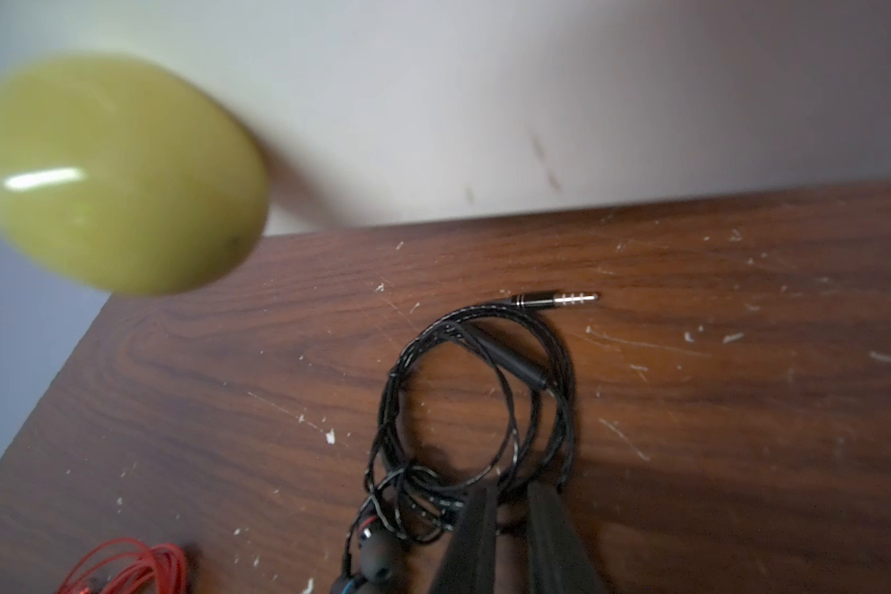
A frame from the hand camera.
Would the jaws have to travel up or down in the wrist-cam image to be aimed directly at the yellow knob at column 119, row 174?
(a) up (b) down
a
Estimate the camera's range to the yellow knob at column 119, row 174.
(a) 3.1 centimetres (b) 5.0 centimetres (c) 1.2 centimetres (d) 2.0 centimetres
b
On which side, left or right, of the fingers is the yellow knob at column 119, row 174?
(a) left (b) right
a
